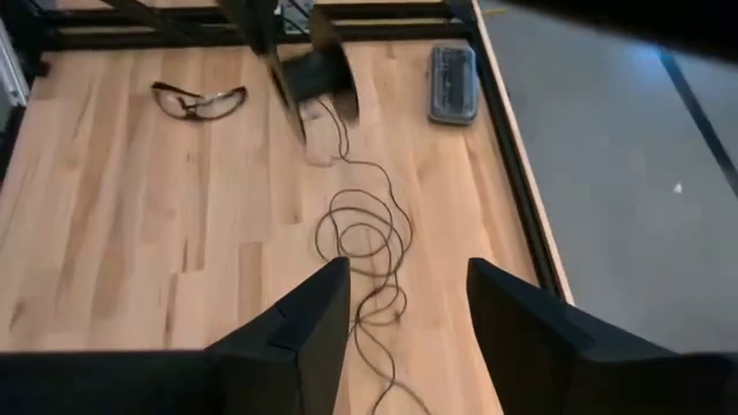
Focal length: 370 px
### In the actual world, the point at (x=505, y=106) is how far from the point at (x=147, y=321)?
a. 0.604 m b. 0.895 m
a

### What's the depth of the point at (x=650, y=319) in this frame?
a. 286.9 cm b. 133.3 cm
b

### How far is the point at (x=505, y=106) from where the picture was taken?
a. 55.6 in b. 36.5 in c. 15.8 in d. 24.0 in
d

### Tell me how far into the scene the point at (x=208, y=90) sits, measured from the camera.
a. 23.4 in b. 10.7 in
a

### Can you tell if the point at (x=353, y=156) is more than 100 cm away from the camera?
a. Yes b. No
b

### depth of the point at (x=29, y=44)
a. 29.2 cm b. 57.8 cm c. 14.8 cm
b

